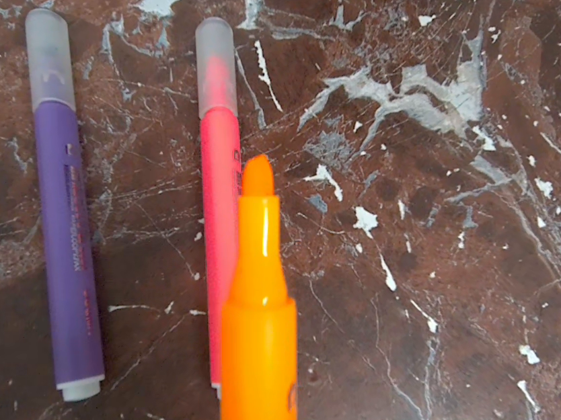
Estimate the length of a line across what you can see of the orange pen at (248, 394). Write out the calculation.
True size ≈ 1.2 cm
Edge pixels: (222, 394), (295, 394)
Size in the image = 295 - 222 = 73 px
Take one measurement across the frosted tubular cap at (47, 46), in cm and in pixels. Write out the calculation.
True size ≈ 3.6 cm
Edge pixels: (44, 8), (53, 101)
Size in the image = √((53 - 44)² + (101 - 8)²) = 93 px
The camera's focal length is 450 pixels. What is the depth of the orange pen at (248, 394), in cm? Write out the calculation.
Distance = focal length × true size / size in the image = 450 × 1.2 / 73 = 7.4 cm
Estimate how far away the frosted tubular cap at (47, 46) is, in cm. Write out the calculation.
Distance = focal length × true size / size in the image = 450 × 3.6 / 93 = 17.4 cm
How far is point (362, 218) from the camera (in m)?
0.184
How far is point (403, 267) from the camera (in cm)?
18.2
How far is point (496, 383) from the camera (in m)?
0.176
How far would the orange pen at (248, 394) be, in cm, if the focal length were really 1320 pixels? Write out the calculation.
Distance = focal length × true size / size in the image = 1320 × 1.2 / 73 = 21.7 cm
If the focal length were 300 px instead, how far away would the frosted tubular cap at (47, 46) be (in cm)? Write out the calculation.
Distance = focal length × true size / size in the image = 300 × 3.6 / 93 = 11.6 cm
